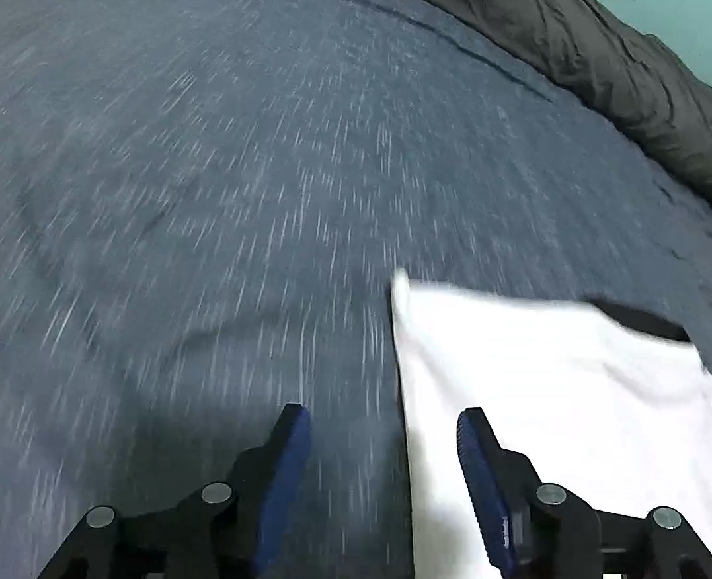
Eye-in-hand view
> Out of the spot at pixel x=444, y=404 and the spot at pixel x=142, y=545, which one is the farther away?
The spot at pixel x=444, y=404 lies farther out.
> I need to know which is nearer the camera, the spot at pixel x=414, y=398 or the spot at pixel x=119, y=56.
The nearer one is the spot at pixel x=414, y=398.
> Need to know the nearer one: the spot at pixel x=400, y=292 or the spot at pixel x=178, y=519.
The spot at pixel x=178, y=519, by the look of it.
> Could you estimate how far the spot at pixel x=162, y=456 is from the camera (centimeters)?
It's roughly 11.8 centimeters from the lens.
> Estimate, in the real 3D scene, the distance from the spot at pixel x=162, y=456 to the spot at pixel x=142, y=545. In centimeters, please.
About 5.9 centimeters, straight-line.
> What's the straight distance from the spot at pixel x=178, y=519 over to the spot at pixel x=414, y=398 (centimeters)?
Looks like 11.8 centimeters.
> Taking depth into account, what's the distance between the spot at pixel x=444, y=404 and the spot at pixel x=119, y=56 (centimeters)?
Looks like 28.3 centimeters.
